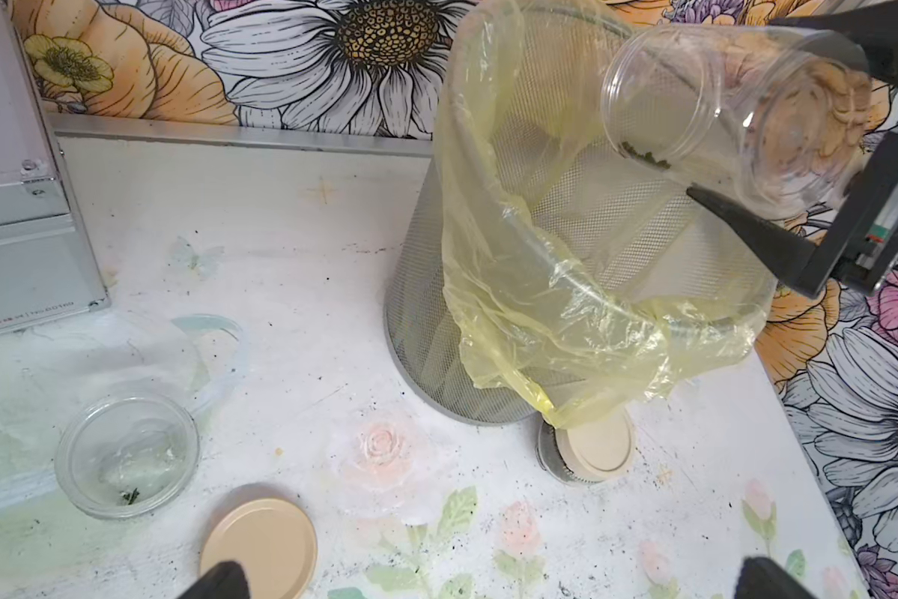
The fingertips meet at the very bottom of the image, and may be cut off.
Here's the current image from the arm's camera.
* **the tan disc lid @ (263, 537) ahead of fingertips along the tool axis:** 8.1 in
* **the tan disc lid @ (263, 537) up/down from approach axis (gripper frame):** down 9.1 in
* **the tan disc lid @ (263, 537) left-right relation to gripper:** left
